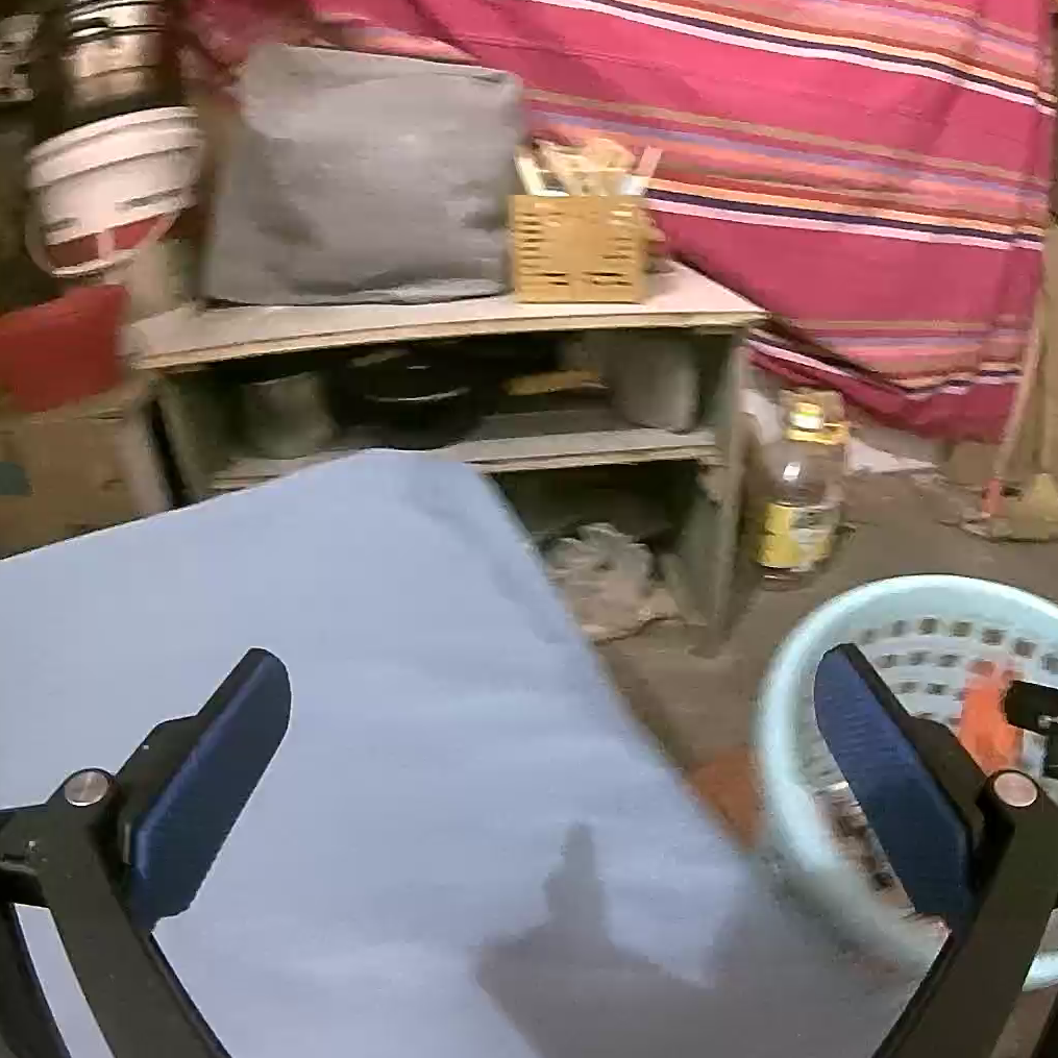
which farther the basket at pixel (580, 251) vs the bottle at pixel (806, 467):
bottle
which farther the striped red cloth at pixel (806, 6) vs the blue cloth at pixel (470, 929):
striped red cloth
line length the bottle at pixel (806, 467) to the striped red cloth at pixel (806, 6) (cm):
87.4
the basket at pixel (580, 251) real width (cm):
16.2
